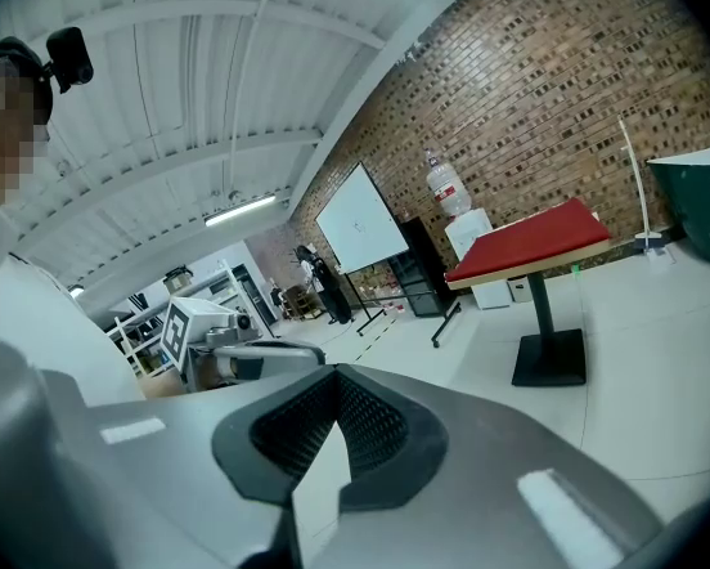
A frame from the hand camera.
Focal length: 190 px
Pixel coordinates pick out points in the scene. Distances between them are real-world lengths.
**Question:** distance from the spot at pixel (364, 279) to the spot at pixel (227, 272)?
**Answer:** 220 cm

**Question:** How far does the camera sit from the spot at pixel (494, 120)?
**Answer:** 108 cm

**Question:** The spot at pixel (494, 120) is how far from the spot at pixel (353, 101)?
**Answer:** 158 cm

